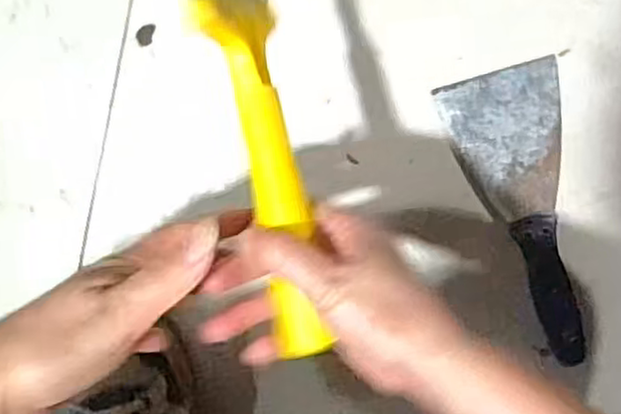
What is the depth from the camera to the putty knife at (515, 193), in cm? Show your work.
Opposite edges: (492, 71), (579, 365)
Actual span parallel to the image plane ≈ 23.7 cm
Span in the image = √((579 − 492)² + (365 − 71)²) = 307 px
Focal length ≈ 700 px
Depth = focal length × actual span ÷ span in the image = 700 × 23.7 ÷ 307 = 54.0 cm
